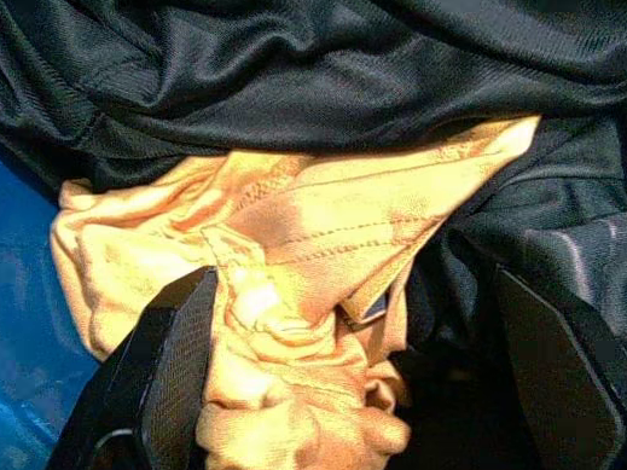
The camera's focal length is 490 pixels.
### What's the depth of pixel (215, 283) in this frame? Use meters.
0.113 m.

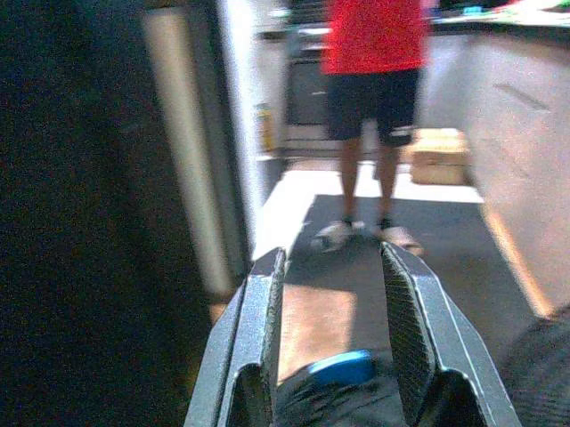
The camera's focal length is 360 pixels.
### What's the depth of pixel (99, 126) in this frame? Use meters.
0.263 m.

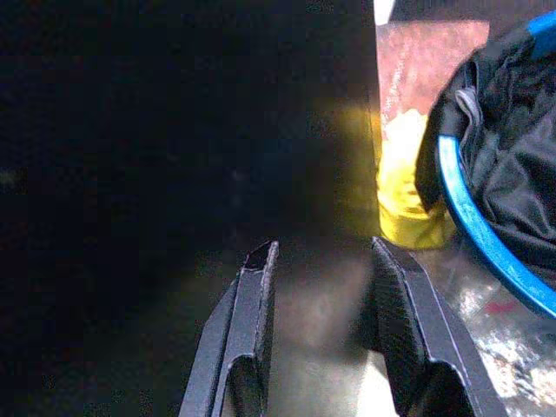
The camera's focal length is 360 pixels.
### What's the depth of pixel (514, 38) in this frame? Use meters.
0.283 m.

